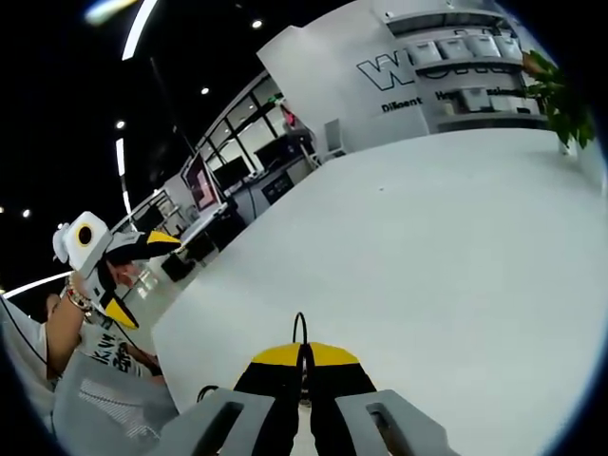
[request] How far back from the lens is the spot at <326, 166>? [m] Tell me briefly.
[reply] Somewhere near 1.01 meters.
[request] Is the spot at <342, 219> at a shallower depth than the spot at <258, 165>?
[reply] yes
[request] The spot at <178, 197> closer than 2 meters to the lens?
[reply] no
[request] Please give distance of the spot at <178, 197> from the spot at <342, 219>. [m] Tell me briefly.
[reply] Looks like 5.67 meters.
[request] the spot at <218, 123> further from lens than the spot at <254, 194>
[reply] yes
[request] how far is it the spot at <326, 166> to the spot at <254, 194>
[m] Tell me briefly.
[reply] Estimated: 1.27 meters.
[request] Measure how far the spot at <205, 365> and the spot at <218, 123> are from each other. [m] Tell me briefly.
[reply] My estimate is 4.75 meters.
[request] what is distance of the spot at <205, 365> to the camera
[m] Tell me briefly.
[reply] It's roughly 0.24 meters from the lens.
